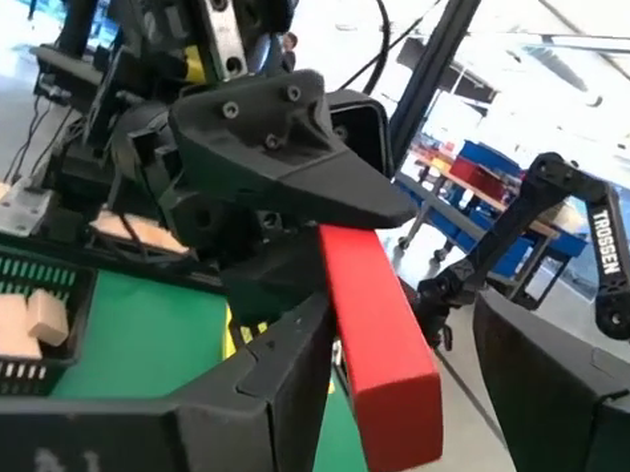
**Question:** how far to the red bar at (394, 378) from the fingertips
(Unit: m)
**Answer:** 0.041 m from the fingertips.

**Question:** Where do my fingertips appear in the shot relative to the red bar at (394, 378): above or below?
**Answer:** The fingertips appear above the red bar at (394, 378) in the shot.

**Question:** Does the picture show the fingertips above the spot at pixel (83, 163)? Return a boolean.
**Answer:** False.

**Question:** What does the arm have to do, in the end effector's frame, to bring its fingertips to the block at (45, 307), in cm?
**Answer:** Using the gripper's own axes, the move from the fingertips to the block at (45, 307) is 31.2 cm to the left, 14.1 cm down and 26.4 cm forward.

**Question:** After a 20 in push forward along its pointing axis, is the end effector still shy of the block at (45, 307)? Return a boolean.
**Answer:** false

